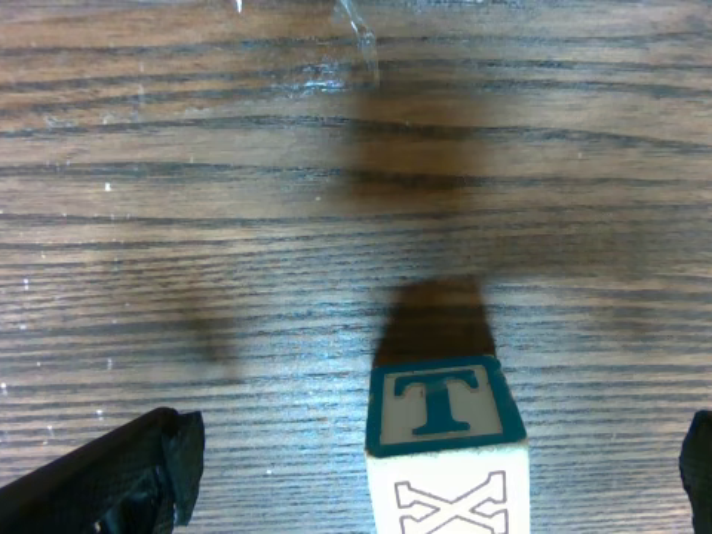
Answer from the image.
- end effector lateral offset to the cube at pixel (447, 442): 0.005 meters to the right
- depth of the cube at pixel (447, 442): 0.087 meters
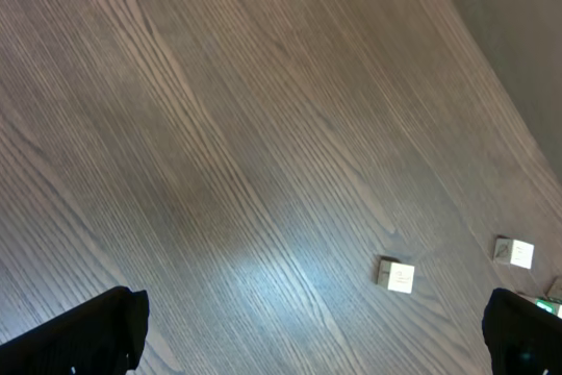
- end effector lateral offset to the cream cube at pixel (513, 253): 0.264 meters to the right
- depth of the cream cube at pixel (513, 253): 0.422 meters
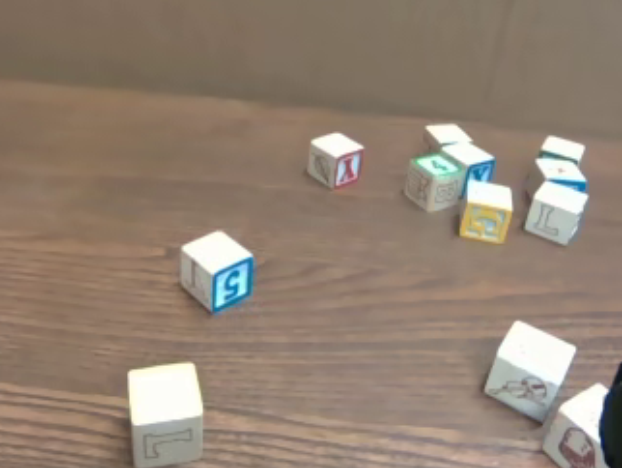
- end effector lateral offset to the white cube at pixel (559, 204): 0.202 meters to the right
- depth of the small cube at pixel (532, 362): 0.298 meters
